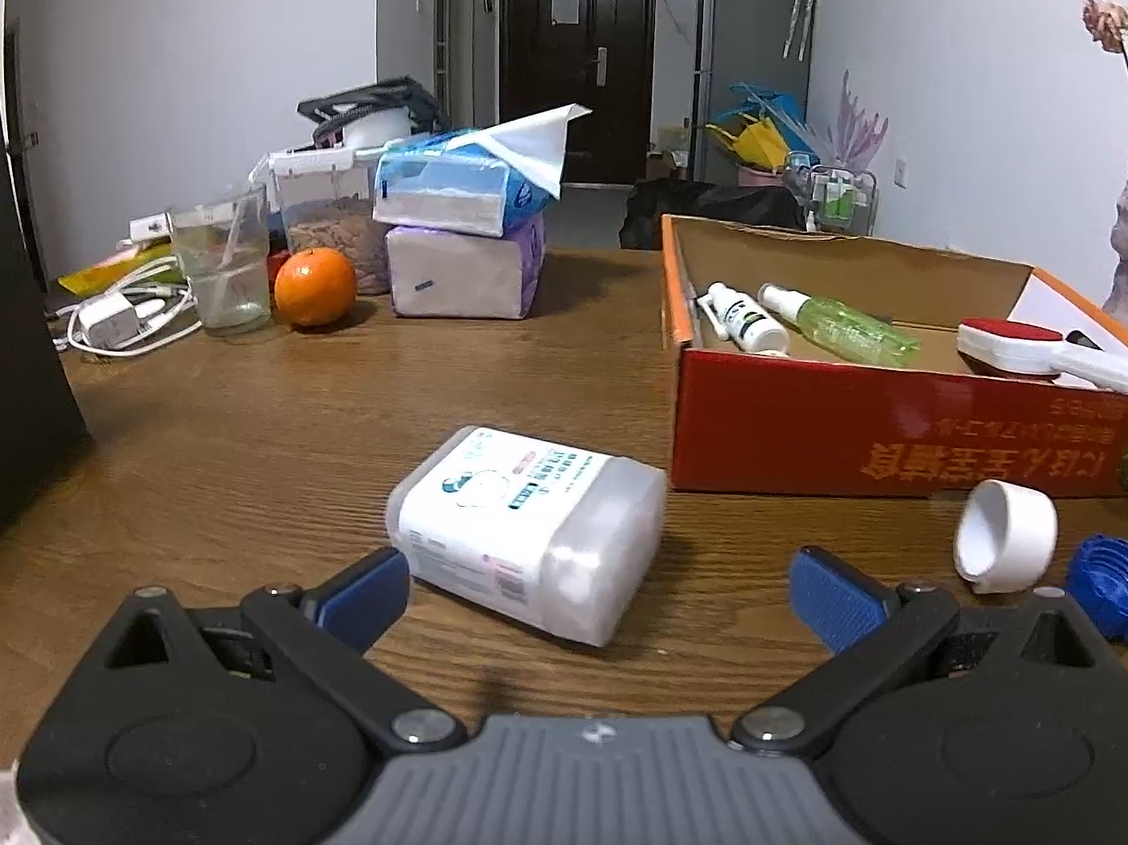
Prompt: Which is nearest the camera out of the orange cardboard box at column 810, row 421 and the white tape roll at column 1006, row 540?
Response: white tape roll

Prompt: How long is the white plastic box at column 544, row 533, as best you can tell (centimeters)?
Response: 9.0

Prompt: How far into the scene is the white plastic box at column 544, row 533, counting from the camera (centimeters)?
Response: 18.0

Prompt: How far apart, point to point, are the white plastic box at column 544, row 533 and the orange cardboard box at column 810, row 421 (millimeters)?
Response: 123

